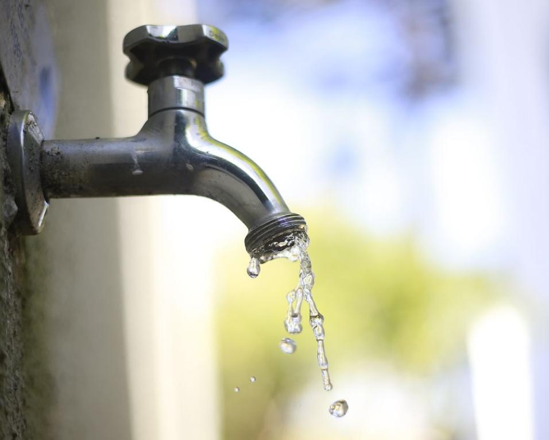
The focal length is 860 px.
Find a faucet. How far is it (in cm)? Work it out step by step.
Position in the image: (154, 146)
Endpoints: (7, 141), (266, 176)
Apparent span = sqrt((266 - 7)**2 + (176 - 141)**2) = 261 px
True span ~ 11.2 cm
Depth = focal length * true span / apparent span = 860 * 11.2 / 261 = 36.9 cm
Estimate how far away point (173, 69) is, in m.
0.384
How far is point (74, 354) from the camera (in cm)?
48.0
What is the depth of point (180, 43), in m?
0.374
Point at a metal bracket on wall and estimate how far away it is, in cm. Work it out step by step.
Position in the image: (27, 170)
Endpoints: (21, 110), (33, 233)
Apparent span = sqrt((33 - 21)**2 + (233 - 110)**2) = 124 px
True span ~ 5.1 cm
Depth = focal length * true span / apparent span = 860 * 5.1 / 124 = 35.4 cm
